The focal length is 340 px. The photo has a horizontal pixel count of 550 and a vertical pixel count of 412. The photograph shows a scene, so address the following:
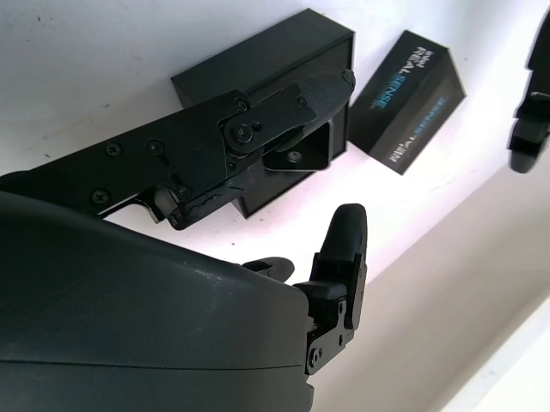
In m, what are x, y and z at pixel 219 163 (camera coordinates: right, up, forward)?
(-0.016, 0.012, 0.089)

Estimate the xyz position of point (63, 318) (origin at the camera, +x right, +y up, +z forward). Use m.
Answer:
(-0.032, -0.016, 0.049)

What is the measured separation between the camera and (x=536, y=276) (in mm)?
999

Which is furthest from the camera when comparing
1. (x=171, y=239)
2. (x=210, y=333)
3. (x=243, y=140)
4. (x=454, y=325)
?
(x=454, y=325)

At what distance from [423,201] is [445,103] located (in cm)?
33.2

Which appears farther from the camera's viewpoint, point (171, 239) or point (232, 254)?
point (232, 254)

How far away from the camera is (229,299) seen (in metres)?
0.073

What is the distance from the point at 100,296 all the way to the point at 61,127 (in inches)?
5.07

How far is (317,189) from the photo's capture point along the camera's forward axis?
0.330 metres

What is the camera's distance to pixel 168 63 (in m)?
0.161

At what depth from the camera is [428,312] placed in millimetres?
1014

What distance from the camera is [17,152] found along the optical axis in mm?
145

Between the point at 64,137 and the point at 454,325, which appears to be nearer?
the point at 64,137

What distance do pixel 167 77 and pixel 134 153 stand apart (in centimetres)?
10.4

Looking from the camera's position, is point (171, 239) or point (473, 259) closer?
point (171, 239)

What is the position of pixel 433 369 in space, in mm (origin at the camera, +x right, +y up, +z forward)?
(426, -456, 941)

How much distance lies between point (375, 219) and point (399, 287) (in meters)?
0.658

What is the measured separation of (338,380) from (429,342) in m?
0.288

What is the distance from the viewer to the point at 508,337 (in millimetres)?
753

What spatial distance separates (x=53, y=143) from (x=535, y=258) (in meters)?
1.255

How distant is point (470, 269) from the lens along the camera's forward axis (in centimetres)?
104.9

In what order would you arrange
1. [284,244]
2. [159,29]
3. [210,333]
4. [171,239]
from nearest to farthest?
1. [210,333]
2. [159,29]
3. [171,239]
4. [284,244]

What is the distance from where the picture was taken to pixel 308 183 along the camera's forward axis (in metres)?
0.310
